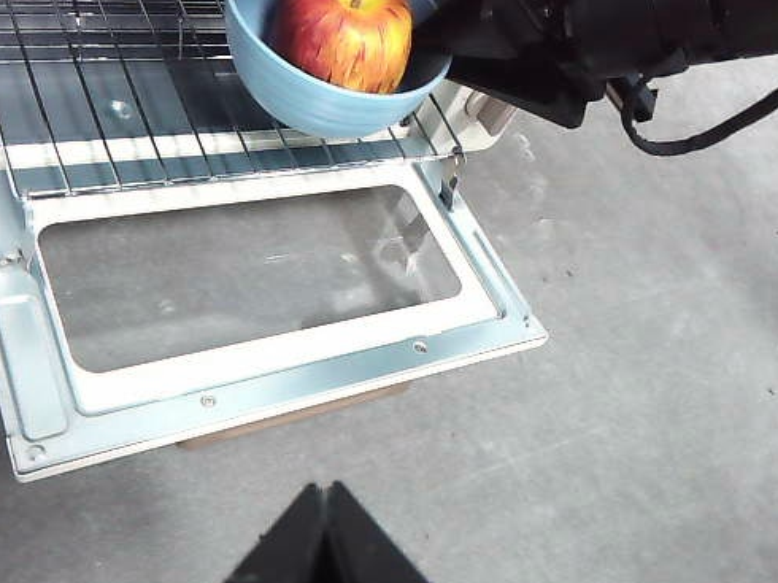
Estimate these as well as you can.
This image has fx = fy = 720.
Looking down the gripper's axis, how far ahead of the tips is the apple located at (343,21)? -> 0.265 meters
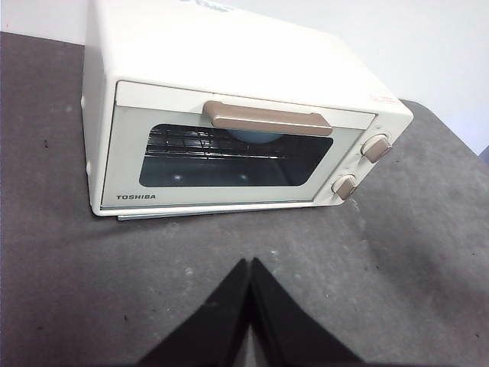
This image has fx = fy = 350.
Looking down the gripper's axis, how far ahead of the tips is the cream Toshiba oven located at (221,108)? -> 0.207 meters
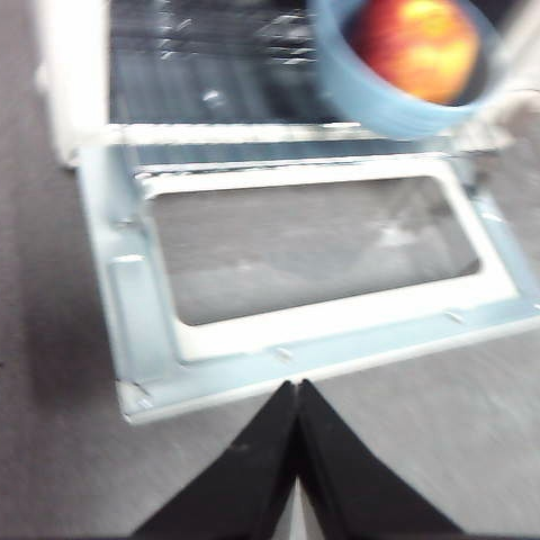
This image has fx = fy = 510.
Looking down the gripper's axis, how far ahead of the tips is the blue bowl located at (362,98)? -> 0.217 meters
